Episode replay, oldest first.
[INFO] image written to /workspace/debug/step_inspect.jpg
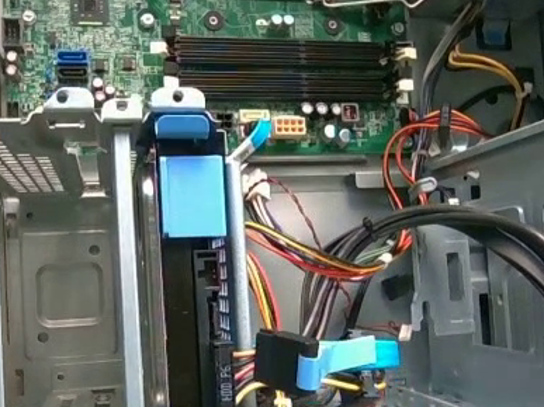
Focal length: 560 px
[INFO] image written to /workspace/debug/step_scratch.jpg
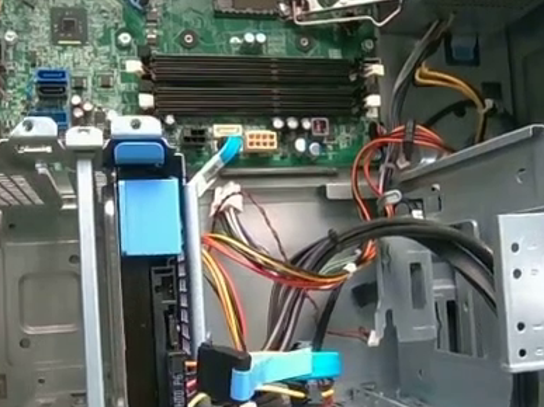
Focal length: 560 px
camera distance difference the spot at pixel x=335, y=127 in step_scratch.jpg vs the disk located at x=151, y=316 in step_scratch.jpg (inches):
7.2
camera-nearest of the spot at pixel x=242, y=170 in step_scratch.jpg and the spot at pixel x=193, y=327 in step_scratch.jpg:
spot at pixel x=193, y=327 in step_scratch.jpg
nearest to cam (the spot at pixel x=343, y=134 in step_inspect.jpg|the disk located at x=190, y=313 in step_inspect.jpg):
disk located at x=190, y=313 in step_inspect.jpg
